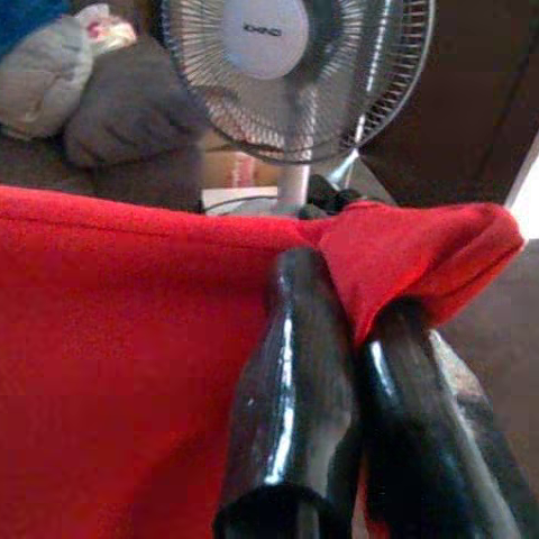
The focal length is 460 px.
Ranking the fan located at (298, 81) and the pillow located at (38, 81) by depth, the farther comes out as the pillow.
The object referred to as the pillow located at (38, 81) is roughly 0.223m long.
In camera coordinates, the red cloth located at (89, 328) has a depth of 0.100m.
